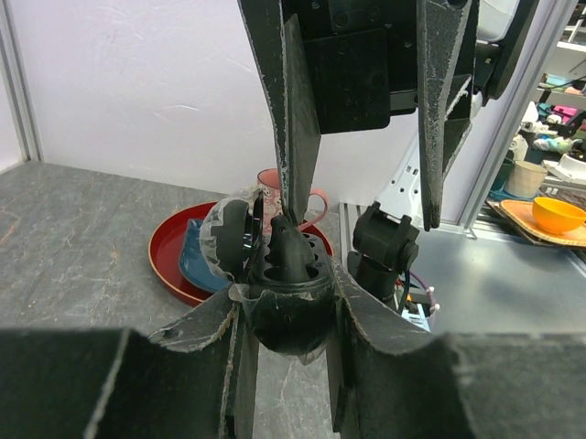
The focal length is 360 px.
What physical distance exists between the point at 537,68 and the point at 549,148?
71.9 centimetres

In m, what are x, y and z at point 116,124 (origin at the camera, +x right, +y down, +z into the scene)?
(-0.400, -0.211, 0.785)

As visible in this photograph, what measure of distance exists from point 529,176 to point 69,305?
43.55 inches

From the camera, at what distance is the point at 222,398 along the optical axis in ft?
0.203

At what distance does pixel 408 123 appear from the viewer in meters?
0.750

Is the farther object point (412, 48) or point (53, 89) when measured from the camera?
point (53, 89)

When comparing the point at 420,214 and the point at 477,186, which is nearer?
the point at 420,214

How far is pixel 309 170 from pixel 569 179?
1379mm

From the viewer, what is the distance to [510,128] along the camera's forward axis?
723 mm

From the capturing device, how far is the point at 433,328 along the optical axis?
533 millimetres

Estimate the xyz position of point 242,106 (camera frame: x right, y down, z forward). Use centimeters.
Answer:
(-11.7, -23.8, 74.6)

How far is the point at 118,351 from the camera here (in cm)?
3.3

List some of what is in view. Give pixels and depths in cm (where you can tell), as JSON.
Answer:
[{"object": "pink mug", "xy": [273, 187]}, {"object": "charging case", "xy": [290, 321], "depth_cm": 9.0}, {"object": "blue dish", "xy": [194, 262], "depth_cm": 52.7}]

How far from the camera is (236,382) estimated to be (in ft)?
0.244

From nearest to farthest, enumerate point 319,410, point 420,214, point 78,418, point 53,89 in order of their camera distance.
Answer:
point 78,418 < point 319,410 < point 420,214 < point 53,89

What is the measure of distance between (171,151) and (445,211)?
2.104 ft

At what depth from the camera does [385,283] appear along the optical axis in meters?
0.530

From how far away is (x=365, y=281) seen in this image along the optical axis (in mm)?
539
